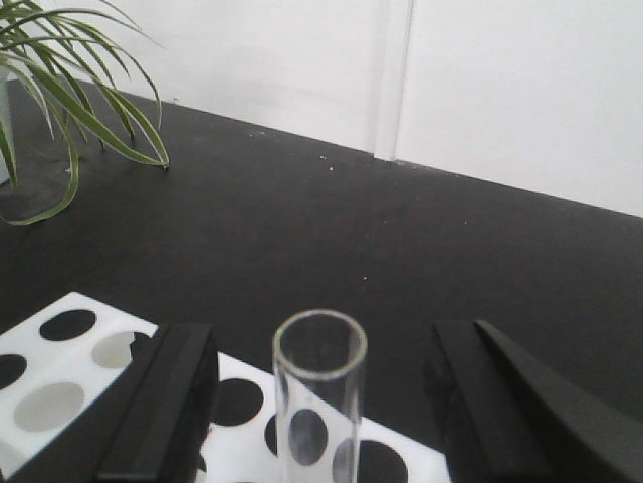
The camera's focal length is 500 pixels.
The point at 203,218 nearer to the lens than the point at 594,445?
Nope.
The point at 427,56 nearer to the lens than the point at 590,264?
Nope.
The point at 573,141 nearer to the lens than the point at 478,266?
Nope.
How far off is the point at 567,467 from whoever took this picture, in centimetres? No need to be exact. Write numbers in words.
Seven centimetres.
